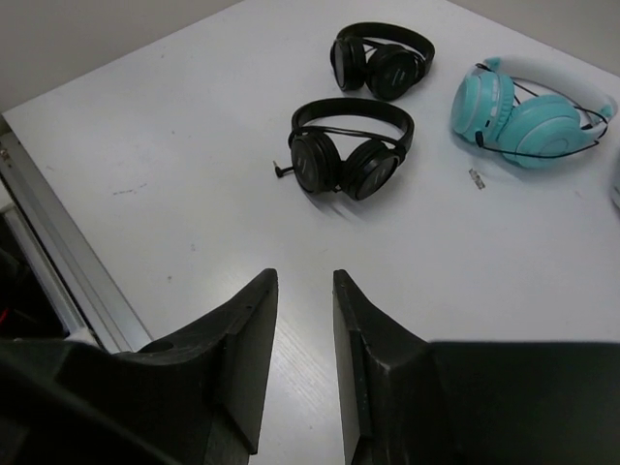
Tell the distance of the fingers tips to the headphones located at x=394, y=68.
A. 196 millimetres
B. 428 millimetres
B

